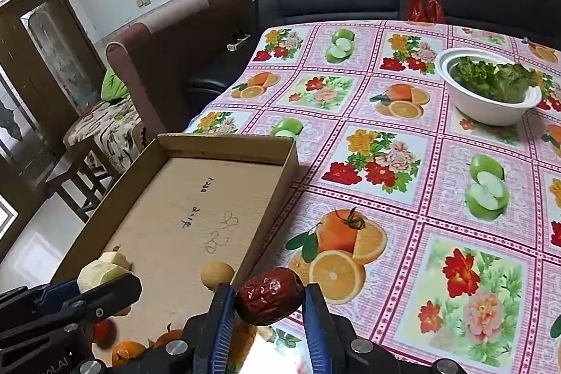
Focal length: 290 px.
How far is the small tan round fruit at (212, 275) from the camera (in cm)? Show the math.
Physical size ≈ 2.8 cm
Opposite edges: (200, 280), (232, 267)
Size in the image = √((232 - 200)² + (280 - 267)²) = 35 px
Depth = focal length · physical size / size in the image = 290 · 2.8 / 35 = 23.2 cm
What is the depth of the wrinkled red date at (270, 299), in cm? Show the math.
Physical size ≈ 2.1 cm
Opposite edges: (259, 275), (280, 320)
Size in the image = √((280 - 259)² + (320 - 275)²) = 50 px
Depth = focal length · physical size / size in the image = 290 · 2.1 / 50 = 12.2 cm
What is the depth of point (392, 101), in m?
0.346
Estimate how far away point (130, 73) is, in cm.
111.5
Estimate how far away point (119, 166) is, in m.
1.861
